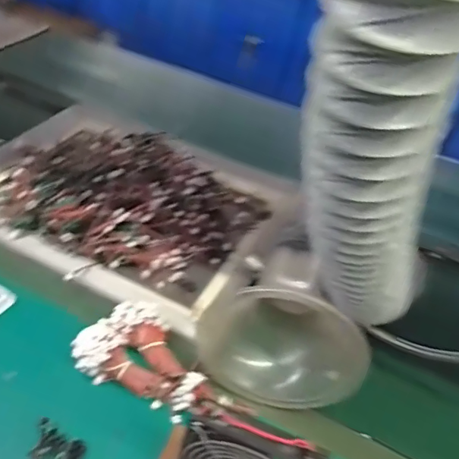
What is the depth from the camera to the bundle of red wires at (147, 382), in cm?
56.9
